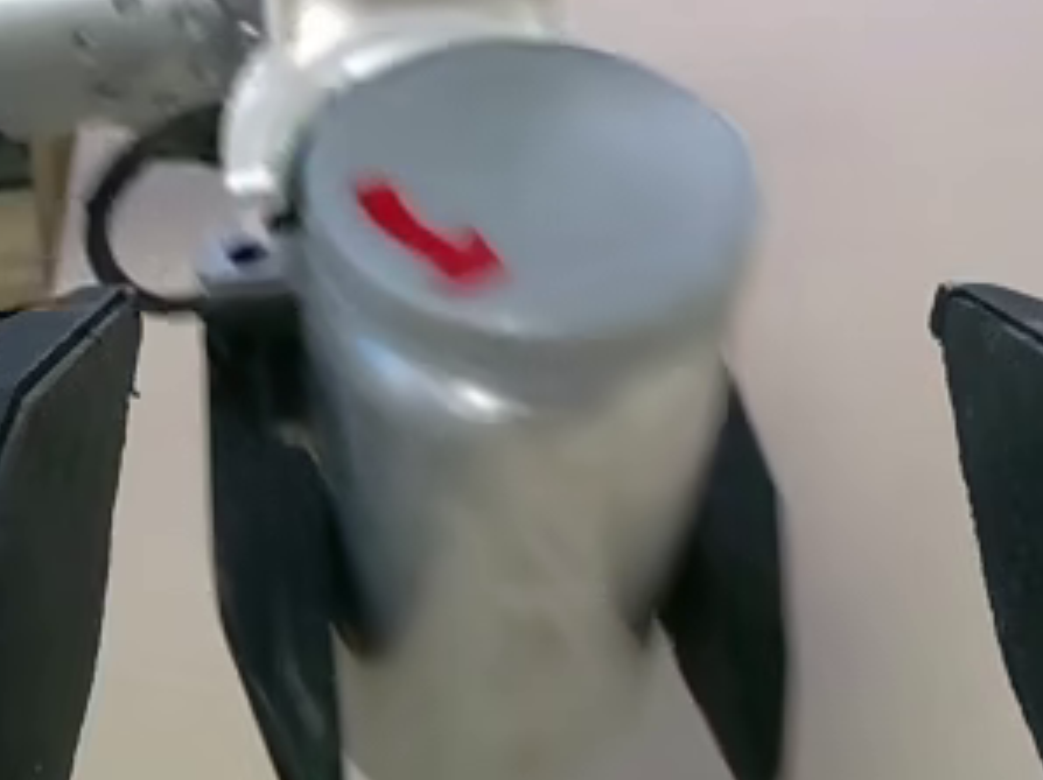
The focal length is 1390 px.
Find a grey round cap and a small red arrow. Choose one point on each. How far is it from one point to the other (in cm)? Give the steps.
Grey round cap: pixel (505, 194), depth ≈ 15.0 cm
Small red arrow: pixel (467, 264), depth ≈ 14.3 cm
Difference in the image plane ≈ 0.9 cm
Depth difference = 15.0 - 14.3 = 0.7 cm
Straight-line distance = √(difference in the image plane² + depth difference²) = √(0.9² + 0.7²) = 1.1 cm
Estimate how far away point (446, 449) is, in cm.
15.0
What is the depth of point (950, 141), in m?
0.464
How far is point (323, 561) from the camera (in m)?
0.179
